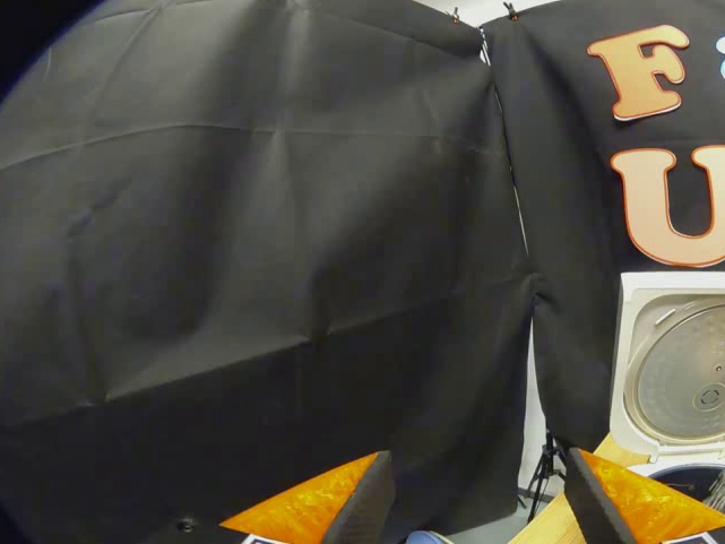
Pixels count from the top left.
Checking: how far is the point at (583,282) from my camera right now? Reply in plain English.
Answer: 33.1in, roughly.
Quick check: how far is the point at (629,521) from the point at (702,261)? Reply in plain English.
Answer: approx 31.2in
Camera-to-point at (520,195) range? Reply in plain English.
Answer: It's about 37.5in away.
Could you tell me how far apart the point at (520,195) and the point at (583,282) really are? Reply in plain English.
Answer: approx 13.4in
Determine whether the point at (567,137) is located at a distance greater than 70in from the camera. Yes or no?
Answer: No.
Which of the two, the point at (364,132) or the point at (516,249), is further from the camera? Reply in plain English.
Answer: That's the point at (516,249).
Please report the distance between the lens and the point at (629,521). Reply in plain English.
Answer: Somewhere near 2.2in.
